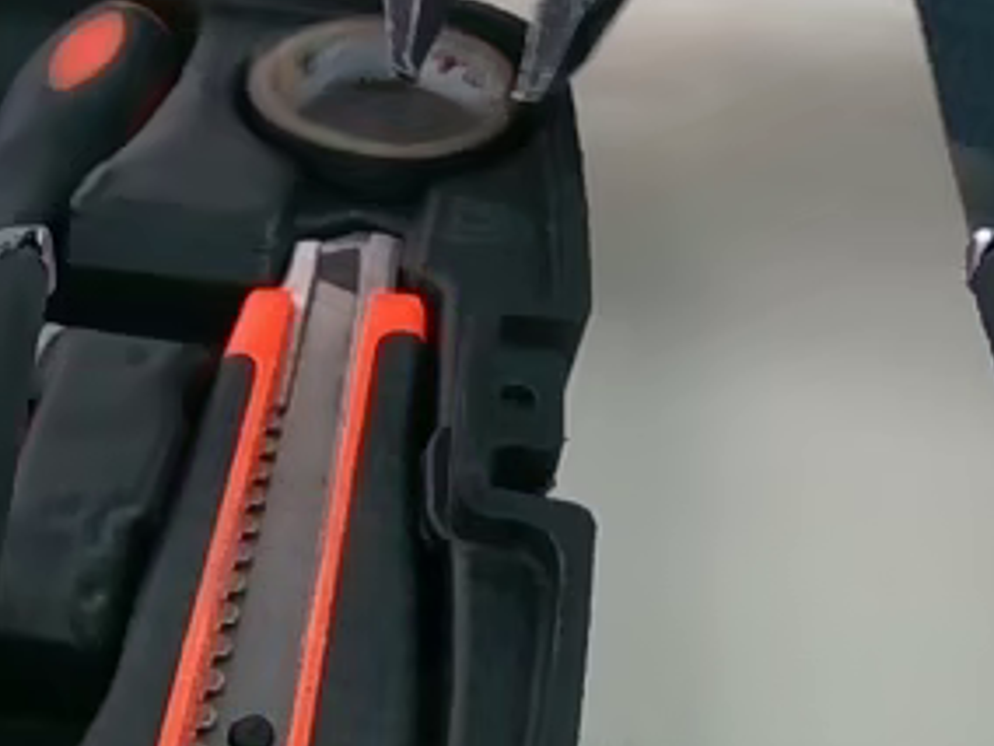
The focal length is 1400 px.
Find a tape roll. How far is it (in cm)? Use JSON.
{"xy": [379, 96], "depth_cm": 26.0}
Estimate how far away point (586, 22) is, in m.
0.247
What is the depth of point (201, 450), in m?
0.187
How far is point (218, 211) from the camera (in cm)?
22.3
